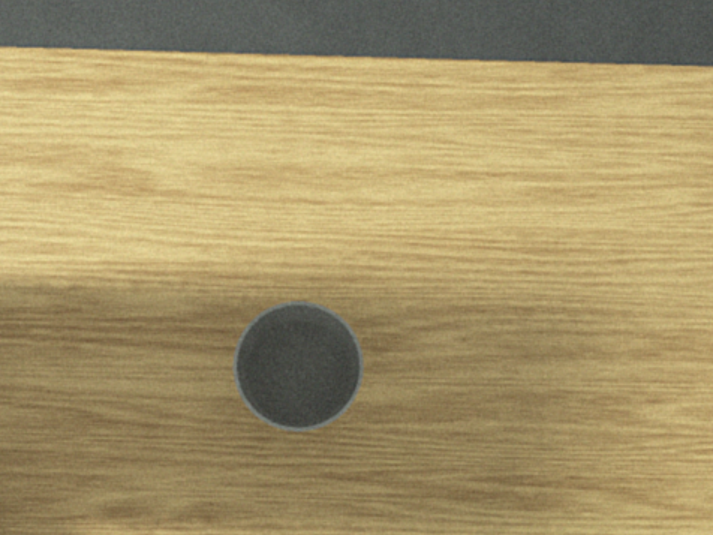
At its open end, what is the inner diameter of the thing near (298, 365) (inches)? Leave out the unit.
2.0
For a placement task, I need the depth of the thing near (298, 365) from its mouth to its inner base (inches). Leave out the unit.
1.7
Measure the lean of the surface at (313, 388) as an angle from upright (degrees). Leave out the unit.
90
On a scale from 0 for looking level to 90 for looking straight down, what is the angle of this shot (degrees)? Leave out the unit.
79
